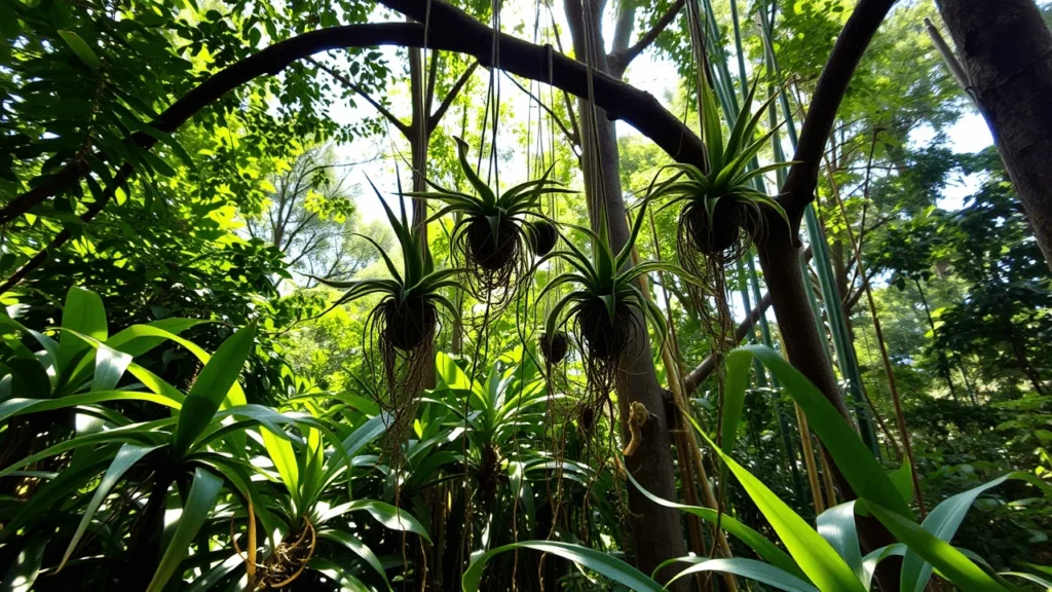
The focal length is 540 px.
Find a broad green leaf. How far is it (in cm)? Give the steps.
Position in the image: (572, 555)
Opposite edges: (474, 559), (663, 589)
Size in pixels = √((663 - 474)² + (589 - 559)²) = 191 px
Real size ≈ 49.4 cm
Distance = focal length · real size / size in pixels = 540 · 49.4 / 191 = 139.7 cm
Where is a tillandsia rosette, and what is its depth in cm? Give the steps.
Position in the image: (402, 315)
Opposite edges: (396, 437), (402, 195)
Size in pixels = √((402 - 396)² + (437 - 195)²) = 242 px
Real size ≈ 63.7 cm
Distance = focal length · real size / size in pixels = 540 · 63.7 / 242 = 142.1 cm
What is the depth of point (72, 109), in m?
1.973
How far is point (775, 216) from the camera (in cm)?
177.6
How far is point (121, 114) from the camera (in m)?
2.062
